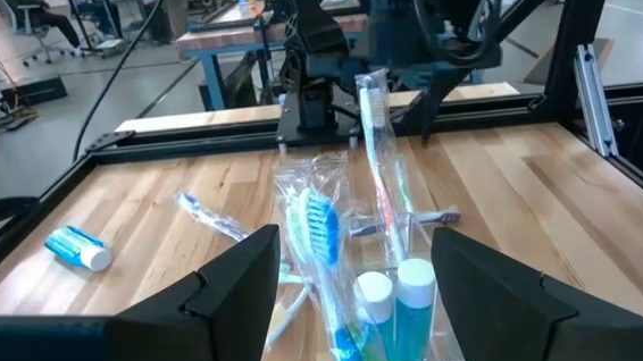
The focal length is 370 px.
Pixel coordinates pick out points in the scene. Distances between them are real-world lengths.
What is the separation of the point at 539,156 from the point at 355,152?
246 millimetres

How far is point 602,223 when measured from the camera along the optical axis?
0.364 m

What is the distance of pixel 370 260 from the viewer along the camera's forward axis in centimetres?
35.7

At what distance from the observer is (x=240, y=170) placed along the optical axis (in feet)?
1.753

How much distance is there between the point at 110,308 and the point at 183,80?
376.0 cm

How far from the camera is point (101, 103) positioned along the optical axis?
3357mm

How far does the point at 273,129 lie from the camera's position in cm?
61.6

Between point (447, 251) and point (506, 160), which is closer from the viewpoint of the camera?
point (447, 251)

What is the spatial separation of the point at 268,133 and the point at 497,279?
535 millimetres

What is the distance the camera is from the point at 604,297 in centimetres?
29.3

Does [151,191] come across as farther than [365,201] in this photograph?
Yes

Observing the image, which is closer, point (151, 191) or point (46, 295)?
point (46, 295)

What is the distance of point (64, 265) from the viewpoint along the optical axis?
0.401m

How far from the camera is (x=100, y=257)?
38.1cm

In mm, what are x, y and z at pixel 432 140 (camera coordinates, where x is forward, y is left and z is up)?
(548, -165, 60)

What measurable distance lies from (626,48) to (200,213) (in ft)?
12.766

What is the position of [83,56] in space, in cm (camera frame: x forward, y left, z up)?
(466.6, 302.3, 157.9)

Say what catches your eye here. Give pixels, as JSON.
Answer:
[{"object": "blue-headed toothbrush", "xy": [319, 220]}]
